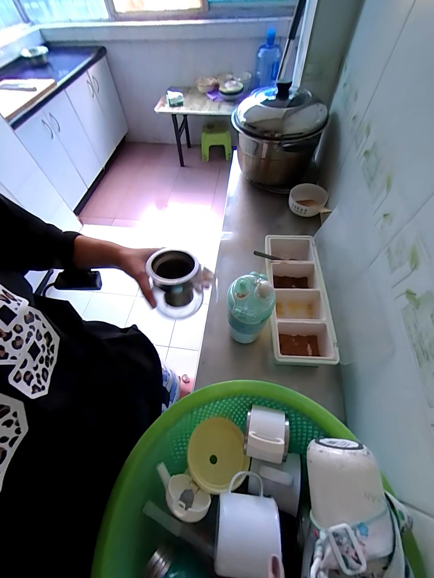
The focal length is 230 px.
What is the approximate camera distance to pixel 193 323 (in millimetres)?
1355

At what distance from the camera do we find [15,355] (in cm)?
19.9

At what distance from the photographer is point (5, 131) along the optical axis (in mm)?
1209

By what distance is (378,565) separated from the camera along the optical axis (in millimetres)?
209

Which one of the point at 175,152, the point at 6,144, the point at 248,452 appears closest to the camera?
the point at 248,452

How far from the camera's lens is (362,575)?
0.693ft

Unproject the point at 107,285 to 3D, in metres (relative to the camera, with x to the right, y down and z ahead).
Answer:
(-0.708, -0.025, 1.492)

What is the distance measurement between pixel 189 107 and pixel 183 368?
197.1 centimetres

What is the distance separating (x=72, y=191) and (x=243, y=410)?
2.057 meters

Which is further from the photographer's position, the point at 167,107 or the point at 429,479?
the point at 167,107

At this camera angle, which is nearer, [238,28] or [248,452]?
[248,452]

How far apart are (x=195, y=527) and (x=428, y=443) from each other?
0.309 m

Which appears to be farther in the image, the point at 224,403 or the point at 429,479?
the point at 224,403

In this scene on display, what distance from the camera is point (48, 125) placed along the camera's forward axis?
4.905ft

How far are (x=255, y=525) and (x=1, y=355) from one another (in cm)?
32.2

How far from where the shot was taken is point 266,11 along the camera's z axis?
135.4 cm

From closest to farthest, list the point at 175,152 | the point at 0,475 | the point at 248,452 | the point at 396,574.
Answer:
1. the point at 0,475
2. the point at 396,574
3. the point at 248,452
4. the point at 175,152

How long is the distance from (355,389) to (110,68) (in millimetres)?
2749

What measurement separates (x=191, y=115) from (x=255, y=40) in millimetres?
622

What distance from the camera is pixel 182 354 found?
129.9cm

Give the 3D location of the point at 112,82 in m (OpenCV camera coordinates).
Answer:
(-0.903, -1.793, 1.998)

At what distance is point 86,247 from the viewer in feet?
1.208

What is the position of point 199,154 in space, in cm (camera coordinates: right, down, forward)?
(-17.6, -138.0, 236.8)
